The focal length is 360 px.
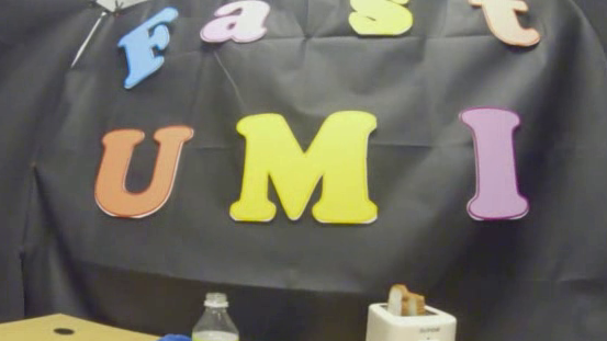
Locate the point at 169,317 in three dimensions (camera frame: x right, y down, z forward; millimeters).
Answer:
(-358, 425, 832)

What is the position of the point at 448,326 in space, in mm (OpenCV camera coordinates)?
(236, 272, 494)

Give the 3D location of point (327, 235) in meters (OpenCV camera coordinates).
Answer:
(0.058, 0.171, 0.839)

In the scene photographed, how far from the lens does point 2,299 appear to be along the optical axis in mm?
721

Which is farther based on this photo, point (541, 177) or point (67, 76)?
point (67, 76)

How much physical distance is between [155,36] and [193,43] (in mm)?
196

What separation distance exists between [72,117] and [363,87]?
1.007 meters

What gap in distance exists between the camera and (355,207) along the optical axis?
849 millimetres

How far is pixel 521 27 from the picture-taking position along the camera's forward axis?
2.969ft

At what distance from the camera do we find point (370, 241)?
81.5cm

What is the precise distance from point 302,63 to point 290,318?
77.9 centimetres

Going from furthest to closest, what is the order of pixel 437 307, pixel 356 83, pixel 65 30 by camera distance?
1. pixel 65 30
2. pixel 356 83
3. pixel 437 307

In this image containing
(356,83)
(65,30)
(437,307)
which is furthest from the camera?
(65,30)

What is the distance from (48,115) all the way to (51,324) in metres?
0.838

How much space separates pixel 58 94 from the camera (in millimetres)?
1144

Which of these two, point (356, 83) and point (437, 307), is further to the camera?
point (356, 83)

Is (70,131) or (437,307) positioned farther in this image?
(70,131)

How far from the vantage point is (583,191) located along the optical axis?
0.735m

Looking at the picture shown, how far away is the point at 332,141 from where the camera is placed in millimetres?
913

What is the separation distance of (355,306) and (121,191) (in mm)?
748

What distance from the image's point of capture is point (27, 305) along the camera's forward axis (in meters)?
0.819

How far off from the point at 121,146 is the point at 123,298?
0.520 metres

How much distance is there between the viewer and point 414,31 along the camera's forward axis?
982 millimetres
